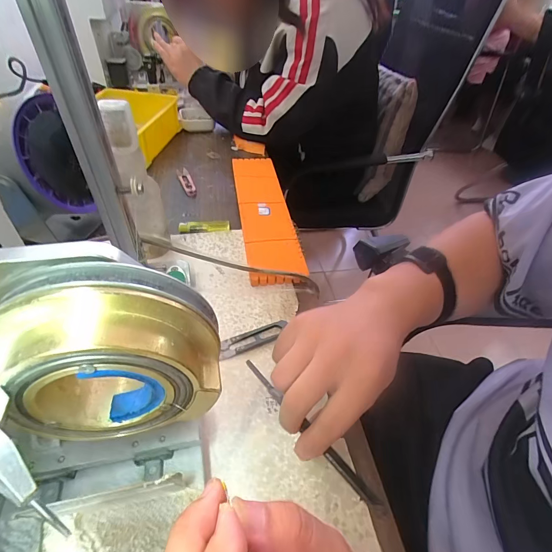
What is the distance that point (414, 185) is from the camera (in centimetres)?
178.2

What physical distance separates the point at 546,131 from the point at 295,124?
1025 millimetres

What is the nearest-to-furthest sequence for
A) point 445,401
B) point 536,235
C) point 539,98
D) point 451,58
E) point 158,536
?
point 158,536
point 536,235
point 445,401
point 451,58
point 539,98

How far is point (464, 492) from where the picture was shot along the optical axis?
0.302 m

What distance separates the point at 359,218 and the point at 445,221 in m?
1.059

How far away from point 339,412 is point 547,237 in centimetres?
24.2

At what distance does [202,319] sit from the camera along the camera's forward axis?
17.8 centimetres

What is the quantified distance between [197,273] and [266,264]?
9.7 centimetres

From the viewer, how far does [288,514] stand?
0.145 meters

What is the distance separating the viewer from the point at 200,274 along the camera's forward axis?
0.449m

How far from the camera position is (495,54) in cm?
155.2

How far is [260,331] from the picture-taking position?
1.250ft

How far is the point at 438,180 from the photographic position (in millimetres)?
1765

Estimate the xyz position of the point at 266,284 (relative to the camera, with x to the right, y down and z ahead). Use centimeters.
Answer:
(-1.3, 1.2, 43.7)

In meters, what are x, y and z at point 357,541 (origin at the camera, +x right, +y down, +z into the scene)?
(0.063, 0.204, 0.251)

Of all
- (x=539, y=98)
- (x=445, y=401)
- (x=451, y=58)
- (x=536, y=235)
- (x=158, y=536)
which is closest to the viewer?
(x=158, y=536)

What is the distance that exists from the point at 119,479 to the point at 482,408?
35.7 centimetres

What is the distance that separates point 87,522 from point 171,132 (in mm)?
701

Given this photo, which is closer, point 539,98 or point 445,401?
point 445,401

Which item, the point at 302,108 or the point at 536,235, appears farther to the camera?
the point at 302,108

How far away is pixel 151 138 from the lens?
2.325 feet

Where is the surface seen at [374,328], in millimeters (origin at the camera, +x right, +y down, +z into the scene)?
(81, 43, 268)

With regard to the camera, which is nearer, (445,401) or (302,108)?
(445,401)
